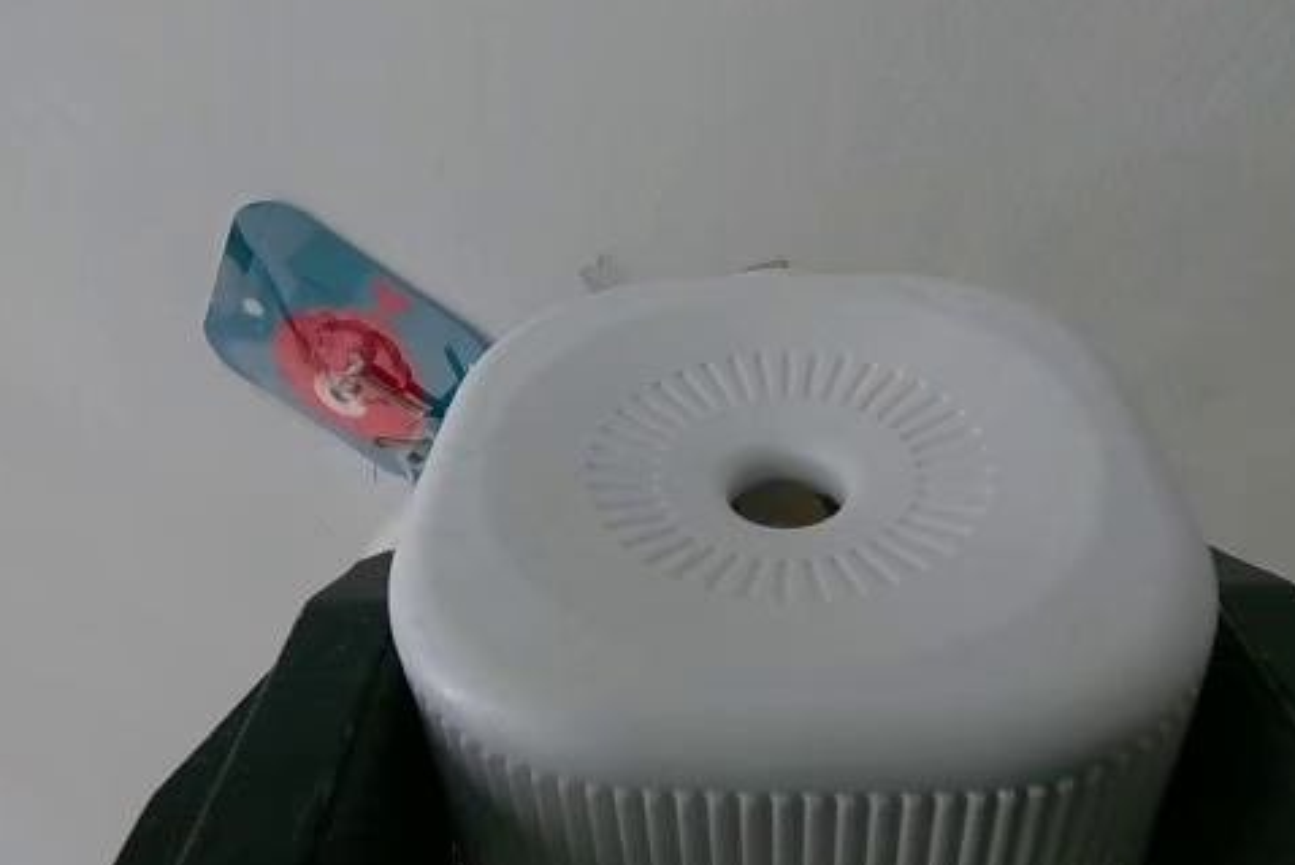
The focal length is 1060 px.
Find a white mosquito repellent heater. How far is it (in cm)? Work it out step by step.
Pixel: (800, 597)
Endpoints: (410, 675), (1201, 675)
Apparent size = 1201 - 410 = 791 px
True size ~ 5.0 cm
Distance from the camera = focal length * true size / apparent size = 1060 * 5.0 / 791 = 6.7 cm
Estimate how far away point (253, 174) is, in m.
0.258
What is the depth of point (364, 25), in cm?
22.2
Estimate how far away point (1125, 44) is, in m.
0.177
